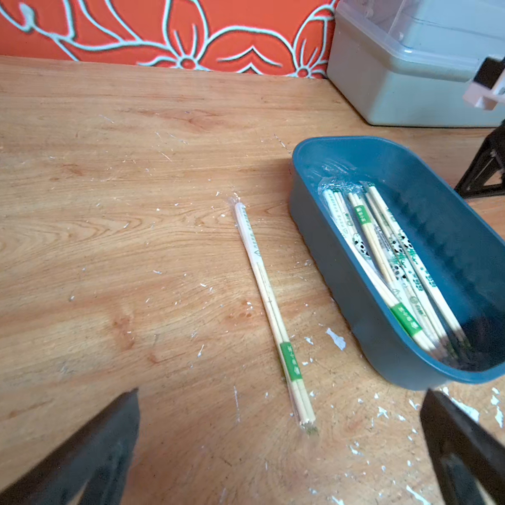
- How long is the blue storage box seen at (501, 302), as best you can tell? Tell me briefly.
- Approximately 250 mm.
- From this vantage point, how far off is the blue storage box seen at (501, 302)? Answer in a sentence.
- I'd estimate 263 mm.
